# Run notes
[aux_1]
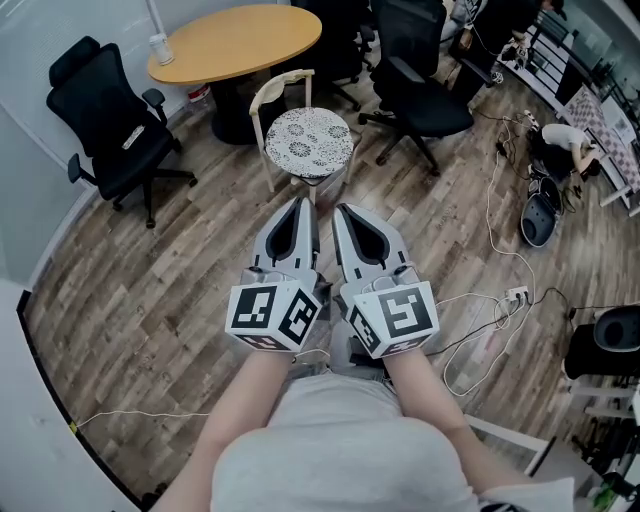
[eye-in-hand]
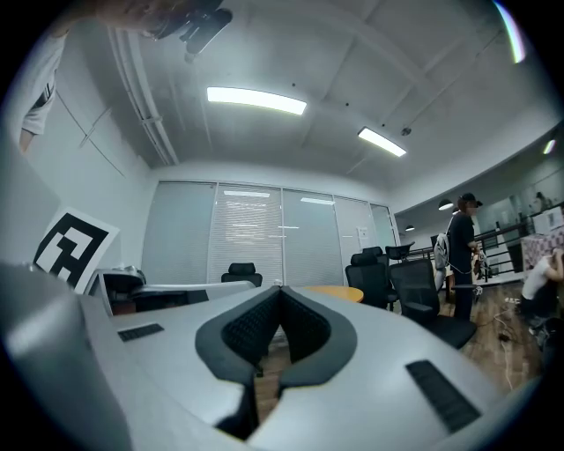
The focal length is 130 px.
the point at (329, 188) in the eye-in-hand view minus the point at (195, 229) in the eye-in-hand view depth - 0.9 m
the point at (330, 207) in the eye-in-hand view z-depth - 2.5 m
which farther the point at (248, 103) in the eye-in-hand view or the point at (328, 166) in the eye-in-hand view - the point at (328, 166) in the eye-in-hand view
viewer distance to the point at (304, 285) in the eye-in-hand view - 1.9 m
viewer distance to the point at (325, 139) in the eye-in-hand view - 2.6 m
